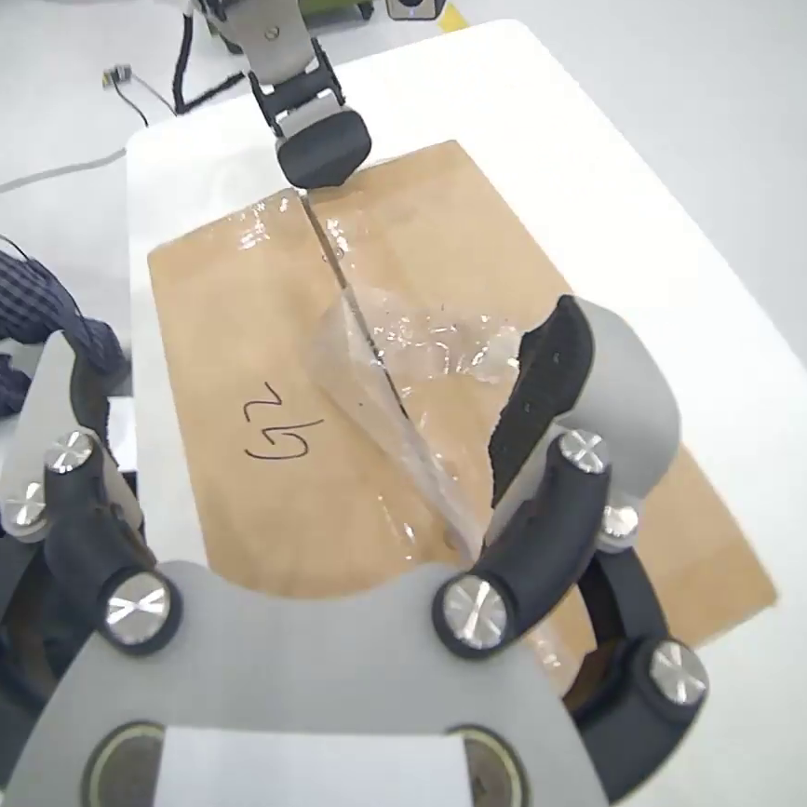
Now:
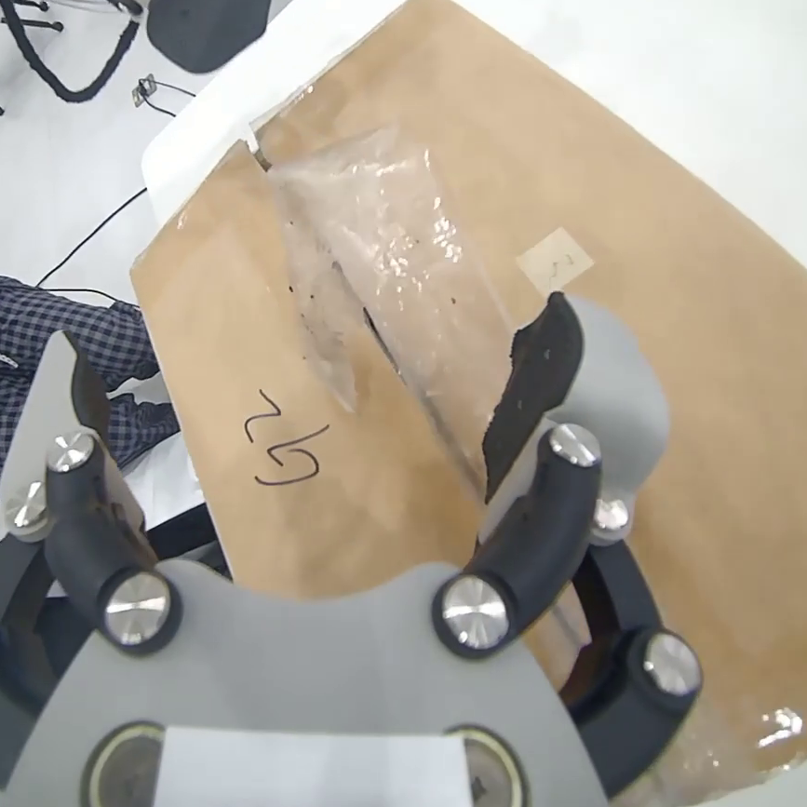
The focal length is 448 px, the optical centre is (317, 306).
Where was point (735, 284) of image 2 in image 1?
hidden
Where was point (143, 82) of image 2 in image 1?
[119, 68]
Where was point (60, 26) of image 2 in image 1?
out of view
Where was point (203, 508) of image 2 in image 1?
hidden
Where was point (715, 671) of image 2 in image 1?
hidden
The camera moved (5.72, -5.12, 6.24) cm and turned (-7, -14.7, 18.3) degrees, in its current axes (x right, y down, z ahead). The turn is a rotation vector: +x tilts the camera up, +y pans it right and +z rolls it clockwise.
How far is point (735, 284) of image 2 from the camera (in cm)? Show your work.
Match in image 1: hidden, so can't triangulate
Depth by eye ≈ 12.8 cm
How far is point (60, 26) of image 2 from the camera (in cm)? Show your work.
Match in image 1: out of view, so can't triangulate
Depth by eye ≈ 225.4 cm
